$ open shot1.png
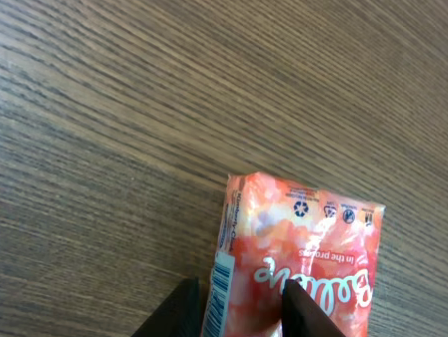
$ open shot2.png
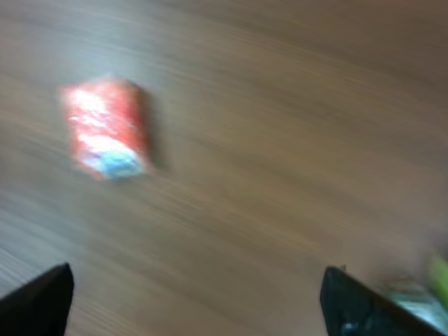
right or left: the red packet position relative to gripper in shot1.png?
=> Right
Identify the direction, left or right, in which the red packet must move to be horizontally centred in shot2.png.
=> Right
